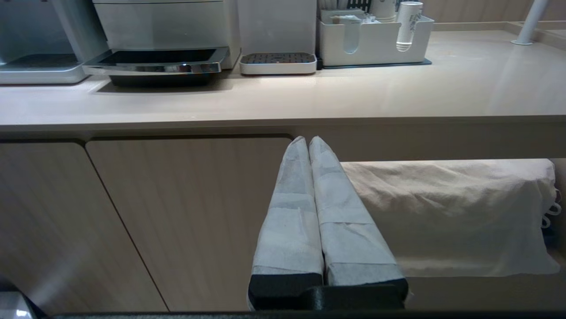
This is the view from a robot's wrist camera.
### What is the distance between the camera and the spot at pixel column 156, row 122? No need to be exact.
~52 centimeters.

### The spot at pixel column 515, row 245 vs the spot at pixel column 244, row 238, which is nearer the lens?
The spot at pixel column 244, row 238.

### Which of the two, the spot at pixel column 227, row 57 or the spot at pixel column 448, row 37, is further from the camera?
The spot at pixel column 448, row 37.

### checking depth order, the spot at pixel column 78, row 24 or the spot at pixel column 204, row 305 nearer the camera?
The spot at pixel column 78, row 24.

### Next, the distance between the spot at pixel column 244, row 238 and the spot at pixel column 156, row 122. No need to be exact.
~34 centimeters.

